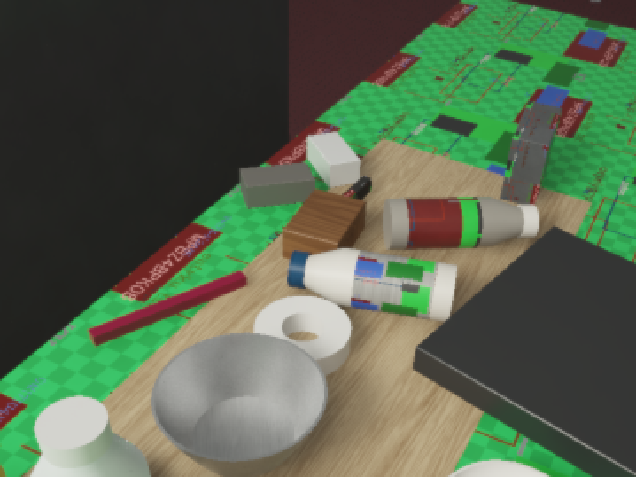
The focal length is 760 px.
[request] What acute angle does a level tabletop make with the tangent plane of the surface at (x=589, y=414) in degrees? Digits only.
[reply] 0
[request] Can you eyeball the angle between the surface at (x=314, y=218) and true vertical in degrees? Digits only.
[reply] 90
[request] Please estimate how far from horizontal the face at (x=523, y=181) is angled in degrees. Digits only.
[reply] 90
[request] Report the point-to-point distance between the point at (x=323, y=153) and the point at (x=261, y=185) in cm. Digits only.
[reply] 8.0
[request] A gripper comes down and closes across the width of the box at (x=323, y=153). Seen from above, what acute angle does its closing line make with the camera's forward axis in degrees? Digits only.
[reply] 69
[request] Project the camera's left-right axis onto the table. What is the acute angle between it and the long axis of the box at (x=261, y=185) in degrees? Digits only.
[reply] 15
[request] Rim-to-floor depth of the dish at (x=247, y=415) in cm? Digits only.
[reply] 4.1
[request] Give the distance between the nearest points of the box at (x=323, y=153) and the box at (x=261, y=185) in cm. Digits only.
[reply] 1.7
